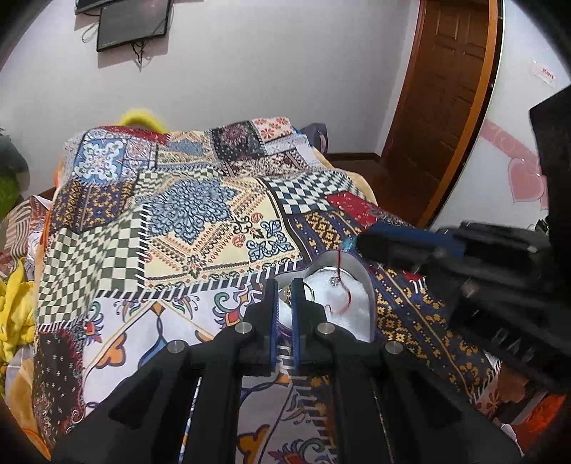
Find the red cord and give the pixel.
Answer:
[338, 271]

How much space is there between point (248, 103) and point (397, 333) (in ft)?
4.627

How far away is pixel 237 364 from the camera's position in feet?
0.212

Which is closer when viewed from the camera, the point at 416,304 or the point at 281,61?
the point at 416,304

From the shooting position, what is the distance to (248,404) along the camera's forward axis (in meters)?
0.127

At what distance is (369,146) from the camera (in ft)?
6.515

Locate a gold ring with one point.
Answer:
(309, 291)

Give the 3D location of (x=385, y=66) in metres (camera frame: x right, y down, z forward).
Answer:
(0.858, -1.411, 1.357)

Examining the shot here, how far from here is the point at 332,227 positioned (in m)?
0.276

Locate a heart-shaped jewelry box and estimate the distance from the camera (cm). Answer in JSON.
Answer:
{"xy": [352, 306], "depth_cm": 17.6}

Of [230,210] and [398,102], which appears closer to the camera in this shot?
[230,210]

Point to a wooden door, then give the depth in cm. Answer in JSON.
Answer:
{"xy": [443, 96], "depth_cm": 115.9}

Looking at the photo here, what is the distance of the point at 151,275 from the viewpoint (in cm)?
18.9

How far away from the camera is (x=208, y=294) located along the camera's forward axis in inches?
7.62

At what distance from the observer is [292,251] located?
9.70 inches

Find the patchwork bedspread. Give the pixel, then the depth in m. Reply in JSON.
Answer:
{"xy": [186, 213], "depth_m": 0.253}

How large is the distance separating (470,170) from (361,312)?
44.07 inches

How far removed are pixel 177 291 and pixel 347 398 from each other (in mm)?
188

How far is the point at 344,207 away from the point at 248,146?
40.6cm

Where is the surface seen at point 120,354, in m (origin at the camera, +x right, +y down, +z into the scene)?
(-0.131, 0.098, 0.114)

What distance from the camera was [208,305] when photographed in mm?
187

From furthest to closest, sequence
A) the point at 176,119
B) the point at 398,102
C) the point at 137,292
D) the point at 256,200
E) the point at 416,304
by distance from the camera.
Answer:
1. the point at 398,102
2. the point at 176,119
3. the point at 256,200
4. the point at 416,304
5. the point at 137,292
